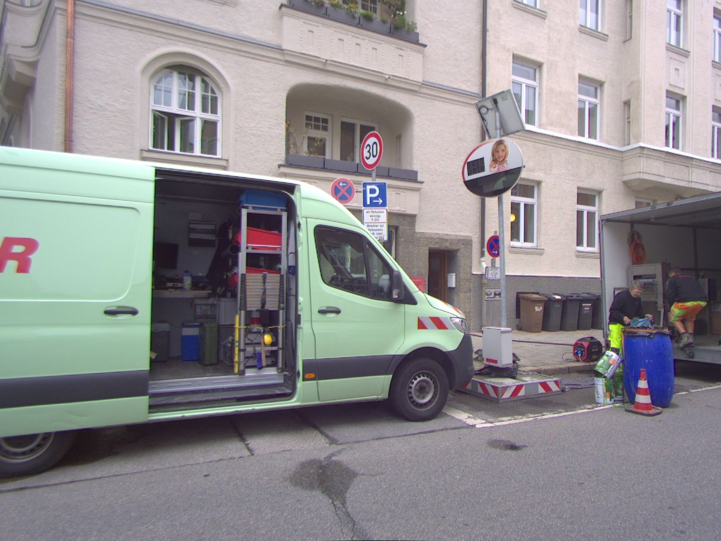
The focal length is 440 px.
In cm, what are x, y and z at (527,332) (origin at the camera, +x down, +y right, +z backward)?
(163, 461, -1203)

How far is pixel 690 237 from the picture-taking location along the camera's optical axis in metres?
9.65

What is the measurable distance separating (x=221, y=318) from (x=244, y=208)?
152 cm

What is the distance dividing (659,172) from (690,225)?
21.9 ft

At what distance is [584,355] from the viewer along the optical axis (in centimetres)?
836

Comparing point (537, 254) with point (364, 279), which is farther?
point (537, 254)

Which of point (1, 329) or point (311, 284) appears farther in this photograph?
point (311, 284)

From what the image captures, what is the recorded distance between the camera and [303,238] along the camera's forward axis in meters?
4.57

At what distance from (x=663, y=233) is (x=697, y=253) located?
1.24 meters

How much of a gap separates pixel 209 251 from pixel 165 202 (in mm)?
776

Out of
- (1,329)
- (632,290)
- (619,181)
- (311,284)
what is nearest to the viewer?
(1,329)

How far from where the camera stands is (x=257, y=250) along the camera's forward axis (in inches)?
189

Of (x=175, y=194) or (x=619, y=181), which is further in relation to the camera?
(x=619, y=181)

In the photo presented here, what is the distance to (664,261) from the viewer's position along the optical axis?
8071mm

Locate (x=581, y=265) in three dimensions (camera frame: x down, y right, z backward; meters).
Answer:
(-0.16, 7.30, -14.36)

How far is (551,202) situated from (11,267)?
44.8ft

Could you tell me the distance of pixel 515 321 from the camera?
42.5ft

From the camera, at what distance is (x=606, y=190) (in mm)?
14848

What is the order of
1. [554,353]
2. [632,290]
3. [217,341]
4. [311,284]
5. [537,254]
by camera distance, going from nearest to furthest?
[311,284], [217,341], [632,290], [554,353], [537,254]

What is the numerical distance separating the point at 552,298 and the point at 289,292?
10.3m

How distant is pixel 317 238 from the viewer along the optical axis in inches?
184

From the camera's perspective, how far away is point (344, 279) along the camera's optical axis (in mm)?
4692

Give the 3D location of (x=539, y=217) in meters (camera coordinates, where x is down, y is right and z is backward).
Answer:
(-1.59, 5.59, -13.63)
